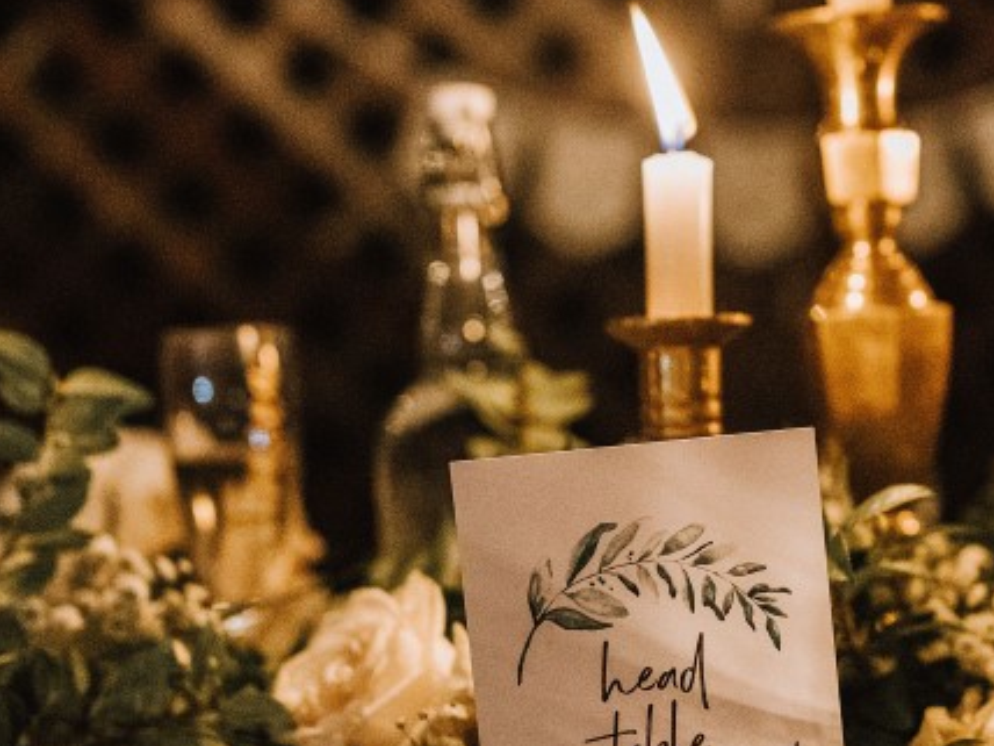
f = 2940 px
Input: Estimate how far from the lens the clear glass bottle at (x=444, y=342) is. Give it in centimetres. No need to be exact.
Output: roughly 113 centimeters
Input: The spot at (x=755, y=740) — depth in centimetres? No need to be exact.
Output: roughly 84 centimeters
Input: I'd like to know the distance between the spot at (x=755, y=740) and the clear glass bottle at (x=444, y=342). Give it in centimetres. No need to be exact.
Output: roughly 34 centimeters
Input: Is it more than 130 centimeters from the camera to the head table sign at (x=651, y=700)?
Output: no
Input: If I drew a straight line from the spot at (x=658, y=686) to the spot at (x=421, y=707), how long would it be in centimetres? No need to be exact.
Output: roughly 10 centimeters
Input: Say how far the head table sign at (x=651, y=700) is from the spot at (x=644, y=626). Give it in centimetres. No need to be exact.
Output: roughly 2 centimeters
